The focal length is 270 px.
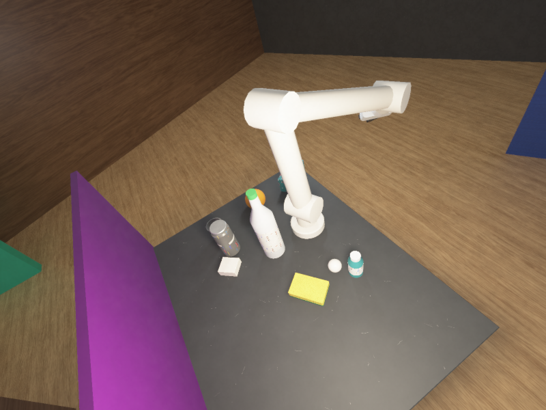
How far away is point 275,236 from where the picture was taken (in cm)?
89.1

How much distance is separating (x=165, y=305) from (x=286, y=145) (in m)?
0.633

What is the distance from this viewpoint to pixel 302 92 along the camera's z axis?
684mm

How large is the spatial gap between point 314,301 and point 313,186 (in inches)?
19.86

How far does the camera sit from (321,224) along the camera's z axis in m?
0.974

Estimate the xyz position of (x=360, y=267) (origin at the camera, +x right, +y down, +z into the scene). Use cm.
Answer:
(26.0, 18.5, 81.1)

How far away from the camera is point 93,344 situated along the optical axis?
17.84 inches

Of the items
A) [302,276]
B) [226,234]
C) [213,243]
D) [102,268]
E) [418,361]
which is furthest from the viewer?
[213,243]

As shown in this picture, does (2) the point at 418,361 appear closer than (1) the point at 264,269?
Yes

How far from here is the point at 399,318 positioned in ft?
2.458

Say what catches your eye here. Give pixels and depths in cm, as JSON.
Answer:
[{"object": "sponge", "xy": [309, 289], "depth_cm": 83.5}, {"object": "bottle", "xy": [265, 227], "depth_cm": 83.7}, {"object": "ball", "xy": [334, 265], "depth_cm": 85.2}]

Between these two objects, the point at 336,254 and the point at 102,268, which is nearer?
the point at 102,268

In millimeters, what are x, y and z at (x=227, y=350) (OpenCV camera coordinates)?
(-132, 425, 798)

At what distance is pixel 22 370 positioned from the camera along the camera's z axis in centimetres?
172.5

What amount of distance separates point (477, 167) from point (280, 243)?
1789 millimetres

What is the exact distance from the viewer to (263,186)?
1.231m

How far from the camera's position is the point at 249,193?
77.5 cm

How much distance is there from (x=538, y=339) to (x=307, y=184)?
1335 mm
